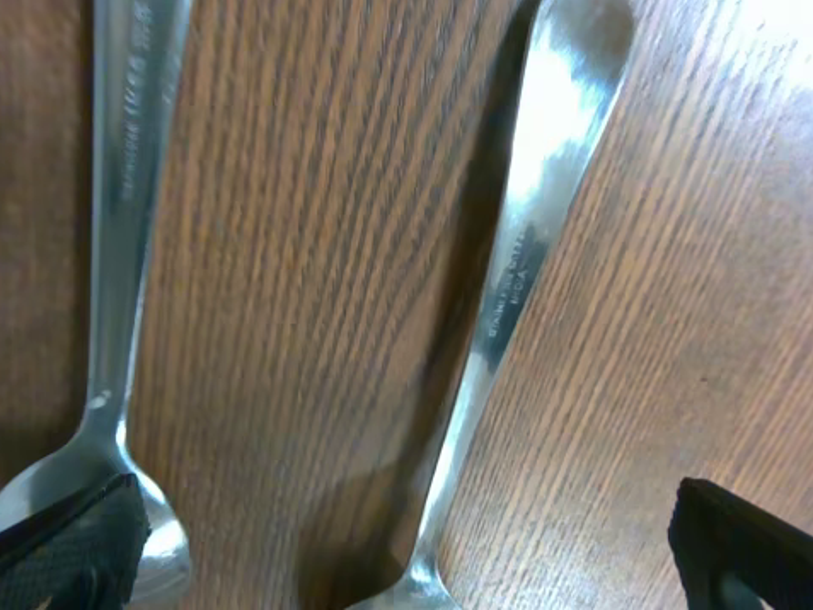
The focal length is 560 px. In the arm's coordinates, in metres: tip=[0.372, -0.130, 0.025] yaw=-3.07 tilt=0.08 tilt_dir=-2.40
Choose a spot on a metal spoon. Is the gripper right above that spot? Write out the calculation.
Metal spoon: pixel (140, 23)
Where the gripper would land: (393, 401)
Gap right in the image ≈ -0.043 m
Gap up in the image ≈ 0.077 m
Image right, in the arm's axes = (cos(yaw), sin(yaw)) = (cos(-3.07), sin(-3.07)) = (-0.997, -0.072)
Image up, in the arm's axes = (-sin(yaw), cos(yaw)) = (0.072, -0.997)
Move = gap right · image right + gap up · image up = -0.043 · (-0.997, -0.072) + 0.077 · (0.072, -0.997) = (0.048, -0.074) m
Target = tip + move = (0.372, -0.130) + (0.048, -0.074) = (0.420, -0.204) m
Length of the move = √(0.048² + (-0.074)²) = 0.088 m
Lined up (within 0.02 m)? 0.088 ≥ 0.02, so no
